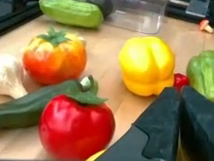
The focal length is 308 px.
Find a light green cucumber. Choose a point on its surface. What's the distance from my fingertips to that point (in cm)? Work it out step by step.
Where the fingertips would meet: pixel (178, 100), depth: about 11.0 cm
Light green cucumber: pixel (71, 12), depth: about 58.9 cm
Forward = object depth - fingertip depth = 58.9 - 11.0 = 47.9 cm
Right of the fingertips: about -16.0 cm
Down from the fingertips: about -8.4 cm
Straight-line distance = sqrt(forward^2 + right^2 + down^2) = sqrt(47.9^2 + (-16.0)^2 + (-8.4)^2) = 51.2 cm
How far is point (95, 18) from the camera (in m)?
0.597
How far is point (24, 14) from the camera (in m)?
0.595
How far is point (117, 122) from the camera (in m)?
0.371
